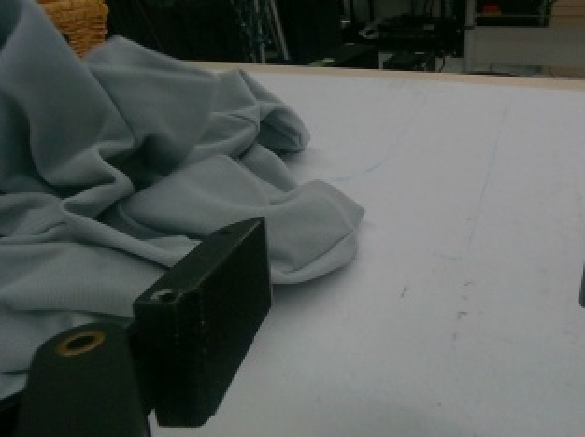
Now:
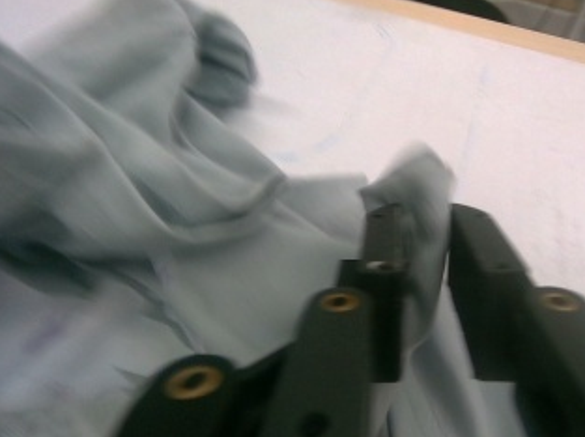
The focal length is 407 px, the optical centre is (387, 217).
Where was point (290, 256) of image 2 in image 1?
[346, 238]
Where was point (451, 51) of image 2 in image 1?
[475, 97]
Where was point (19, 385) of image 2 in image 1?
hidden
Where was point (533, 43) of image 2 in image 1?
[551, 86]
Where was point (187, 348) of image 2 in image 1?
hidden
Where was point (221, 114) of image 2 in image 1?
[290, 157]
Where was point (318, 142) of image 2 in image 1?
[367, 168]
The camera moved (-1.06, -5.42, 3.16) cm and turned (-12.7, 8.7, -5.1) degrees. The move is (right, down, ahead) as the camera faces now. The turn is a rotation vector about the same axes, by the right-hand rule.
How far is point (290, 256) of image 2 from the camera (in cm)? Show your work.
In image 1: (346, 238)
Lens distortion: small
Without the rotation = (346, 238) rotated by (12.7, -8.7, 5.1) degrees = (283, 140)
Parallax in y = 140 − 256 = -116 px
Pixels from centre = 140 − 217 = -77 px
Depth = (focal length × move down − pixels from centre × move ahead) / parallax = (407 × (-5.42) − (-77) × 3.16) / (-116) = (-2205.94 − (-243.32)) / (-116) = -1962.62 / (-116) = 16.9 cm
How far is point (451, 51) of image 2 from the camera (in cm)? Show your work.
In image 1: (475, 97)
Lens distortion: small
Without the rotation = (475, 97) rotated by (12.7, -8.7, 5.1) degrees = (432, 1)
Parallax in y = 1 − 51 = -50 px
Pixels from centre = 1 − 217 = -216 px
Depth = (focal length × move down − pixels from centre × move ahead) / parallax = (407 × (-5.42) − (-216) × 3.16) / (-50) = (-2205.94 − (-682.56)) / (-50) = -1523.38 / (-50) = 30.5 cm
